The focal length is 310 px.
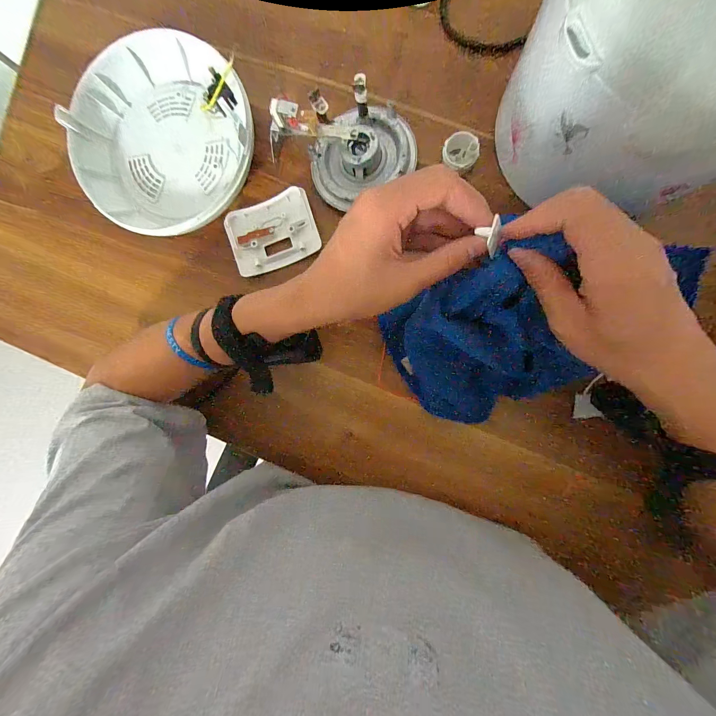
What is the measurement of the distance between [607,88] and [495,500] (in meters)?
0.341

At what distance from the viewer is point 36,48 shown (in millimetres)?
384

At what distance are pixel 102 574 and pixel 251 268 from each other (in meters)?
0.286

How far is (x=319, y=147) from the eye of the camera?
33.3cm

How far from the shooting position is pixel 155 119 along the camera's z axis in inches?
14.22

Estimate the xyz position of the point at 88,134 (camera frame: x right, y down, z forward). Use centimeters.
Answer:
(-30.7, -25.4, 35.3)

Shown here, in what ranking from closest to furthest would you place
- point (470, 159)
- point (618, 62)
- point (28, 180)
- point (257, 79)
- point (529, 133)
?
point (618, 62) → point (529, 133) → point (470, 159) → point (257, 79) → point (28, 180)

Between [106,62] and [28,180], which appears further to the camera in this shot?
[28,180]

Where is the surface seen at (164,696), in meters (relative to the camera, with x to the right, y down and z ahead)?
(-0.093, 0.163, 0.149)

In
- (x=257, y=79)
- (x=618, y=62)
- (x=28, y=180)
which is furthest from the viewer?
(x=28, y=180)

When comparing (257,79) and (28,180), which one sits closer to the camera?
(257,79)

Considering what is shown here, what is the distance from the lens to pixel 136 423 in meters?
0.263

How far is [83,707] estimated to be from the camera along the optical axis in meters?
0.136

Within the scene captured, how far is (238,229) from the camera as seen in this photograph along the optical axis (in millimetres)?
352

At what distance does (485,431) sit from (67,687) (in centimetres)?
33.7

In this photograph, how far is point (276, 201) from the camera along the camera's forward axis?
351 mm

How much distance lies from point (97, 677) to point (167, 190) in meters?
0.421

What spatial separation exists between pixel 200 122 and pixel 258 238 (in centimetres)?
14.7

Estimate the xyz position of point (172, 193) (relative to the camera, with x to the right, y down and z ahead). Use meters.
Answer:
(-0.217, -0.193, 0.362)

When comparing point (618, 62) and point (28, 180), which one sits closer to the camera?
point (618, 62)

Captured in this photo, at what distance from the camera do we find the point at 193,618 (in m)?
0.176

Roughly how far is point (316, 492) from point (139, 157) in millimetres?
432

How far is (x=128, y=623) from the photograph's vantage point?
0.535 ft
